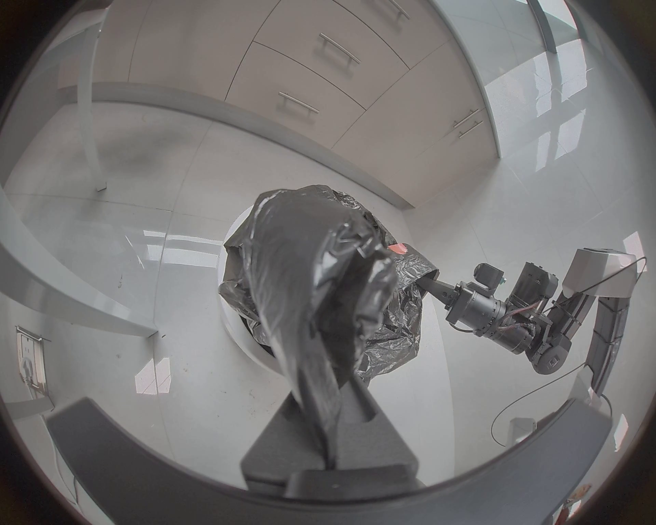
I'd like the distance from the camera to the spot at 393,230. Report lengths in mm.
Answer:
1014 millimetres.
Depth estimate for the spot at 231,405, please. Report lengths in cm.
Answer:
26.3 centimetres.
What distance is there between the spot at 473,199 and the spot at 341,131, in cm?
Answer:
86.4 centimetres.
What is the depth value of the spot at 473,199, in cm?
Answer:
84.5 centimetres.
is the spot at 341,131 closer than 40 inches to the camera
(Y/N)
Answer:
Y.
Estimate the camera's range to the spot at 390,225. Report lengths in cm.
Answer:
101.7 centimetres.
